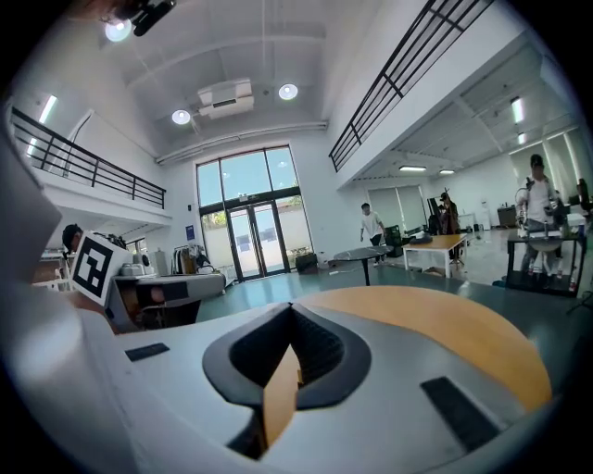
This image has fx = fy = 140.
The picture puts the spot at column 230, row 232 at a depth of 4.19 metres.
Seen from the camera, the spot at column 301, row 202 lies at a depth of 4.45 metres.
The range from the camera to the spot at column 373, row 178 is 4.40 metres.
